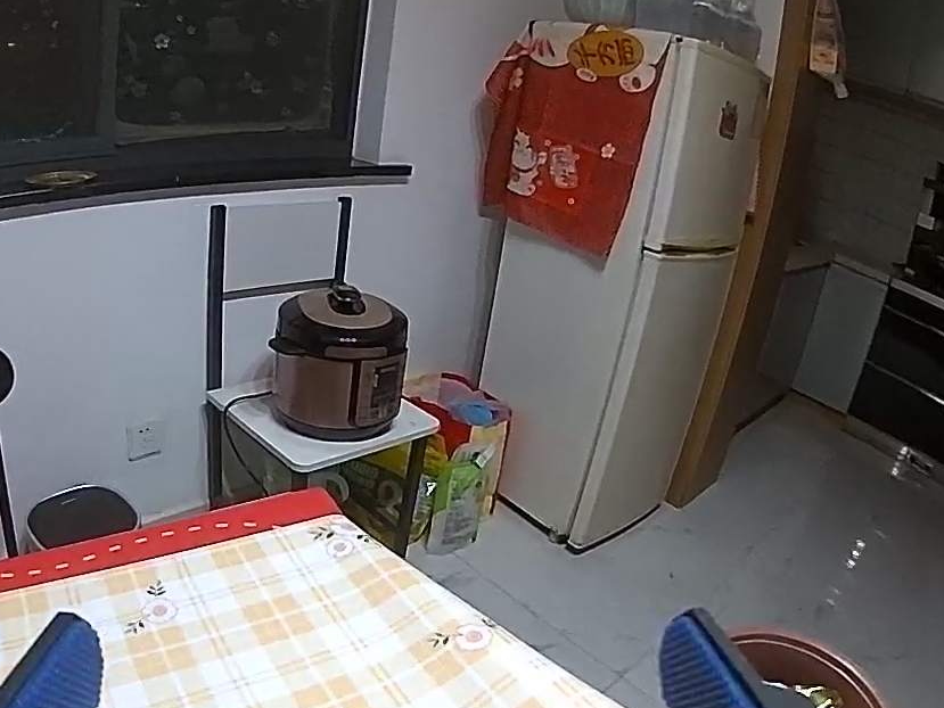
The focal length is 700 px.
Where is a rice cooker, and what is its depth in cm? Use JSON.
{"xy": [341, 346], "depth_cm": 133.8}
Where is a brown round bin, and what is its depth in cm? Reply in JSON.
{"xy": [790, 659], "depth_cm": 64.2}
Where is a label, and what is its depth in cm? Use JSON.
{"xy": [607, 52], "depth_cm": 142.0}
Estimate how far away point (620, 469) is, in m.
1.807
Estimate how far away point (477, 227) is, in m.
1.957
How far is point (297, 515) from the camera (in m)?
0.710
